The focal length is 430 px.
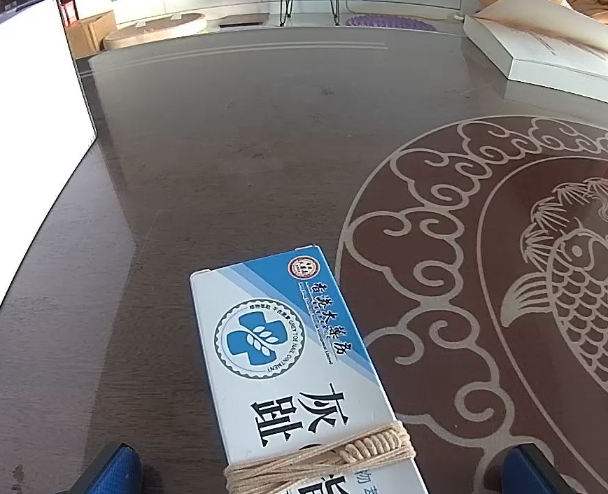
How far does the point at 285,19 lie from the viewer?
7.265ft

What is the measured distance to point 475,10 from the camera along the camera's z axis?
2182 mm

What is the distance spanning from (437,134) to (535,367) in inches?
5.86

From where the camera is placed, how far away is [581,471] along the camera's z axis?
0.10m

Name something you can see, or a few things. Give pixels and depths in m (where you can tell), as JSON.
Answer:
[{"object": "counter", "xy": [217, 175], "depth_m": 0.205}, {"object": "string-tied cream box", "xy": [329, 469]}]

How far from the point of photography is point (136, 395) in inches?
4.85

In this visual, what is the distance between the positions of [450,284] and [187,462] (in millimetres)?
108

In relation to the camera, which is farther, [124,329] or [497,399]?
[124,329]

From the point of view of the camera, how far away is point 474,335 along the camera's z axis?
13.5cm

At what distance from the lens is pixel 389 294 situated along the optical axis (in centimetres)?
14.9

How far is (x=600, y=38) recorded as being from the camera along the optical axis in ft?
1.06

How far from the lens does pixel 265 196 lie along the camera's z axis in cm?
19.1

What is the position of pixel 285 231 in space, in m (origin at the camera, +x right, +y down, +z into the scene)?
(-0.007, -0.006, 0.174)

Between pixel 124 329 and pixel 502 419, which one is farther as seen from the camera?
pixel 124 329

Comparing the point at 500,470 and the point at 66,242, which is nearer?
the point at 500,470

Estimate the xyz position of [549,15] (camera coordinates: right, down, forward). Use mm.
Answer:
(218, -226, 311)

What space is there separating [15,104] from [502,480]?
238 millimetres

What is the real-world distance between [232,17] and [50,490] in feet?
8.67
